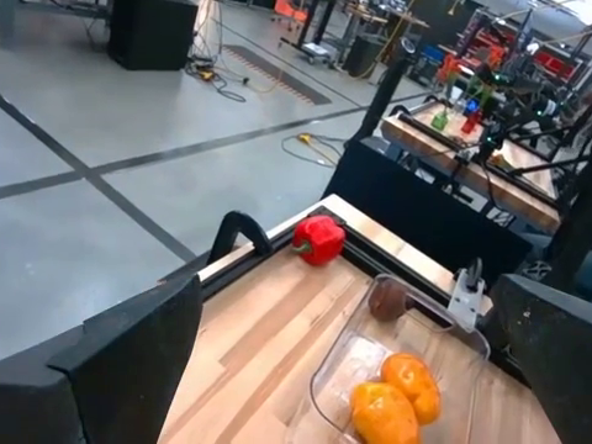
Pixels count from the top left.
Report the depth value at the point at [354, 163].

1.78m

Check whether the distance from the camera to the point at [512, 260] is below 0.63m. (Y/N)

N

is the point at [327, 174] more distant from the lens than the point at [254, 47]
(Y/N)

N

